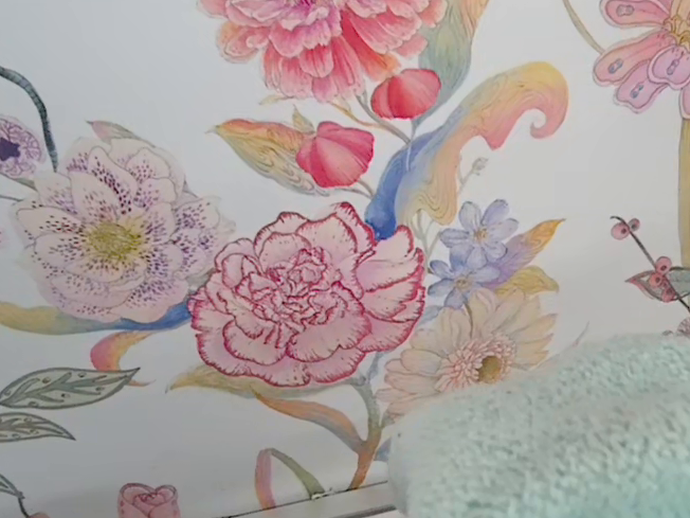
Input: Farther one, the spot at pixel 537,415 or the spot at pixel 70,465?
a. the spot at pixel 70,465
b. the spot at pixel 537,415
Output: a
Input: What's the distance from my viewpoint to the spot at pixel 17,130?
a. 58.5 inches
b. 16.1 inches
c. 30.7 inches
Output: b
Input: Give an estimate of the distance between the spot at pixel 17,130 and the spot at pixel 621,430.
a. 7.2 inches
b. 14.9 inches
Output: b
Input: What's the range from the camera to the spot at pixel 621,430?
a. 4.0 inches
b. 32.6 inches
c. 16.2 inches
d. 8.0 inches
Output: a
